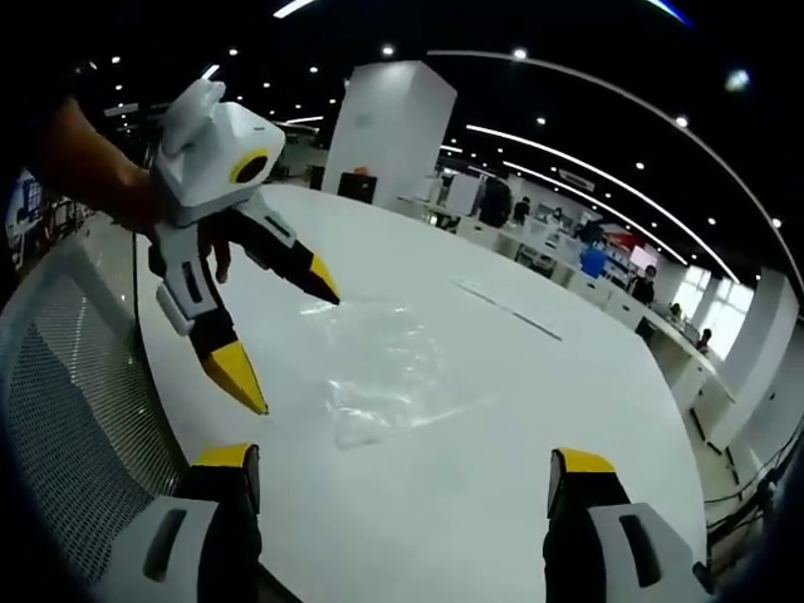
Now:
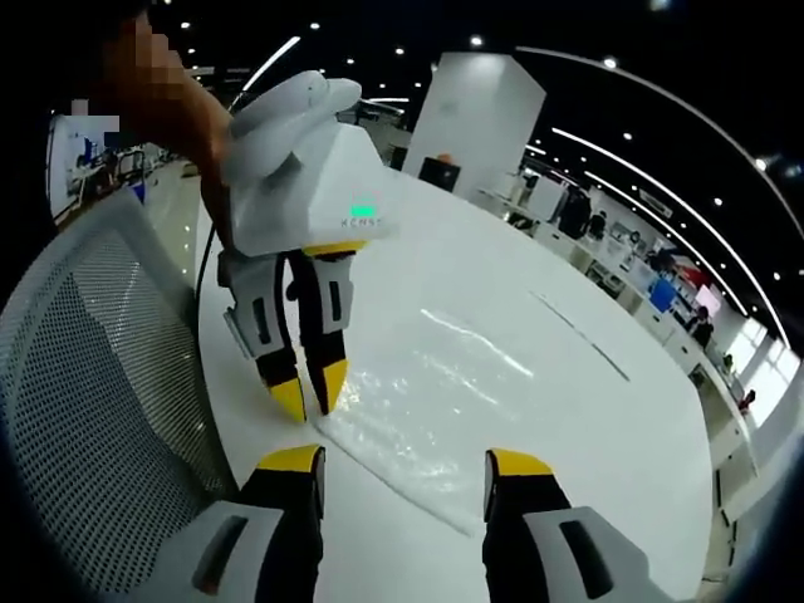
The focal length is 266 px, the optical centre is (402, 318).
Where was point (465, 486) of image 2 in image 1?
[413, 455]
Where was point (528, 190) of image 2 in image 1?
[445, 188]
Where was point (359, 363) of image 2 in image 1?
[295, 364]
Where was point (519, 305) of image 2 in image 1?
[442, 294]
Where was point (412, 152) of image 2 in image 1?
[329, 169]
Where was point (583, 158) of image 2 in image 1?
[500, 150]
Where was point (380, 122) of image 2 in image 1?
[298, 144]
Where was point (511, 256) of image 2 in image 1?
[432, 252]
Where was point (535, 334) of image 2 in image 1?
[461, 316]
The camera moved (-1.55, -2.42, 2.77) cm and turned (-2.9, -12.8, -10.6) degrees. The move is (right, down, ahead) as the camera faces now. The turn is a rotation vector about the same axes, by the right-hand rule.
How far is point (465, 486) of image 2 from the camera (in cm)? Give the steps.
Match in image 1: (413, 455)
Lens distortion: too large to triangulate
Depth ≈ 17.6 cm
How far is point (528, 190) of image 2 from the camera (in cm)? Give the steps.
Match in image 1: (445, 188)
Lens distortion: too large to triangulate
Depth ≈ 208.9 cm
